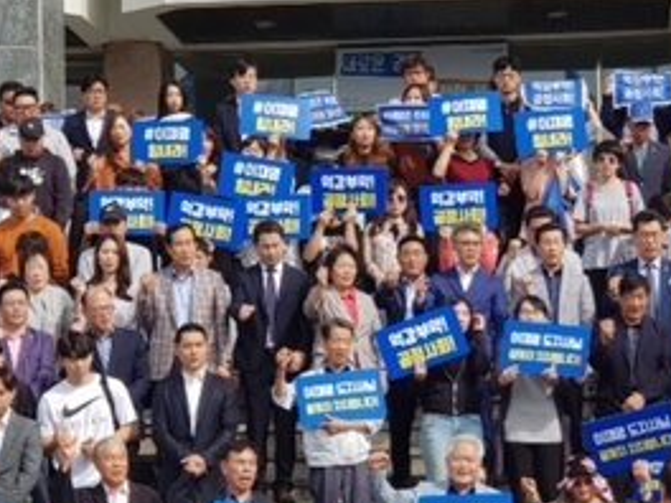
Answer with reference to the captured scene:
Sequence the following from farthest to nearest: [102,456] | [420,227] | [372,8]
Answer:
[372,8]
[420,227]
[102,456]

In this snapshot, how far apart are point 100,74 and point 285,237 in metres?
10.1

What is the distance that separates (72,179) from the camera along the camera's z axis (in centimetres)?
2118

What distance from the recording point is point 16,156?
21.0 meters

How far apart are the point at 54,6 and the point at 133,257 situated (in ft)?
24.4

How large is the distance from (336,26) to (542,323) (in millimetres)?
11114

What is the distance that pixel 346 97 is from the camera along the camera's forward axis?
30.0 metres

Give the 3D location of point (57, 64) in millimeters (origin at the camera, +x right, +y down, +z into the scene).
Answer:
(-2507, -1682, 27046)

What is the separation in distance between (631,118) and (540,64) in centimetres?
774

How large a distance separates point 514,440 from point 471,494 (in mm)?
1334

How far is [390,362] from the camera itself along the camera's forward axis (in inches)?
737

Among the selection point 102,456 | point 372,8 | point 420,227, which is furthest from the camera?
point 372,8

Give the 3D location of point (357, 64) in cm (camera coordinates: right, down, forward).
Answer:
(22, -187, 3005)

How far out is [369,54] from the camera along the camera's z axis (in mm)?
30053

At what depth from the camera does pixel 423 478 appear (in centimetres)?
1937

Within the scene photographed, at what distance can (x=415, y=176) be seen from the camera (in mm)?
21884

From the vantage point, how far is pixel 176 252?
19.4 meters

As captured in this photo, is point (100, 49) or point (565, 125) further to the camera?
point (100, 49)

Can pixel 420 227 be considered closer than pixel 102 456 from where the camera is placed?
No

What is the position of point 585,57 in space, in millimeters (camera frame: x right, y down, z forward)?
(2491, -1934, 29879)

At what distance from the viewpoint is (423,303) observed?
1939cm

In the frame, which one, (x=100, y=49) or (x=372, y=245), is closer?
(x=372, y=245)

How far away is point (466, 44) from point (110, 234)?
33.1ft
